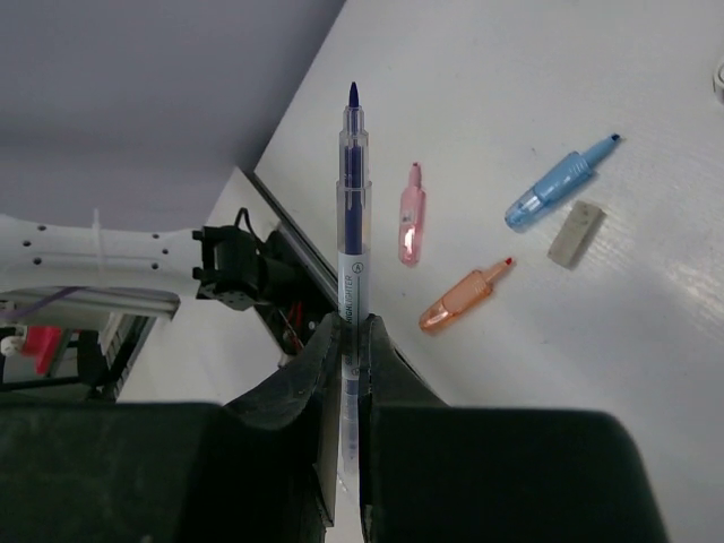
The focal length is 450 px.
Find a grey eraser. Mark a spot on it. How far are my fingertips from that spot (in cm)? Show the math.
Where the fingertips would meet: pixel (354, 325), depth ≈ 14.9 cm
Grey eraser: pixel (571, 242), depth ≈ 36.6 cm
Ahead = object depth - fingertip depth = 36.6 - 14.9 = 21.7 cm
Right of the fingertips ≈ 17.1 cm
Down from the fingertips ≈ -4.0 cm
Distance = sqrt(ahead^2 + right^2 + down^2) = sqrt(21.7^2 + 17.1^2 + (-4.0)^2) = 27.9 cm
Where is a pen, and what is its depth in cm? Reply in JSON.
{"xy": [353, 186], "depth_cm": 12.2}
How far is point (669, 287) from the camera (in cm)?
32.2
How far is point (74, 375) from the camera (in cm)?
164.3
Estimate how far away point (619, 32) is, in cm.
38.3
